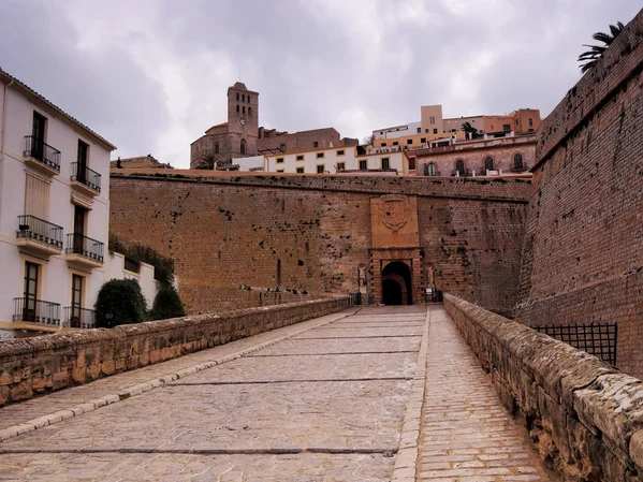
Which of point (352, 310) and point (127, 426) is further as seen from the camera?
point (352, 310)

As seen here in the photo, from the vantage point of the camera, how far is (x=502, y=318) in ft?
22.6

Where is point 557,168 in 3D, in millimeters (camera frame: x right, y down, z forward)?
(8095, -2502, 21634)

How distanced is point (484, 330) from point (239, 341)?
592 centimetres

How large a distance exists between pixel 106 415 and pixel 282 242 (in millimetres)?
26590

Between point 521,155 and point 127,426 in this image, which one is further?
point 521,155

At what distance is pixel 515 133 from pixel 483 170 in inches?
700

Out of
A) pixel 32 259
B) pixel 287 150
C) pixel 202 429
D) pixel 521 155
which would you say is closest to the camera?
pixel 202 429

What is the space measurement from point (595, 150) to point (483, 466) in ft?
54.4

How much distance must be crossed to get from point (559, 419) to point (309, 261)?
28477mm

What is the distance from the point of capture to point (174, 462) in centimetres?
390

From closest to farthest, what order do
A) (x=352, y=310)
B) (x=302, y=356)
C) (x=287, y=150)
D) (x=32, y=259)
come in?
(x=302, y=356) → (x=32, y=259) → (x=352, y=310) → (x=287, y=150)

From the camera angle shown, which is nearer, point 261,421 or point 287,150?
point 261,421

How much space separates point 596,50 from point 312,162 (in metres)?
26.9

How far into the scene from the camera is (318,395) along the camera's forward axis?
19.7ft

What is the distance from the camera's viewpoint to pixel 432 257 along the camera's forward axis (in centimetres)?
3115

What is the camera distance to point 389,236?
103ft

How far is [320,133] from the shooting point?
73.2m

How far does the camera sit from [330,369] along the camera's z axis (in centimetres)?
773

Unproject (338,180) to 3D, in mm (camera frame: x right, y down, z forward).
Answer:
(888, -3107, 32624)

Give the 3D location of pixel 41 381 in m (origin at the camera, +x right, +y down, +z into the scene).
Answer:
(-2.74, 1.37, 6.17)

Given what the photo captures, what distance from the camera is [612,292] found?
14752mm

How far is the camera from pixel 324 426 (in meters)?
4.69
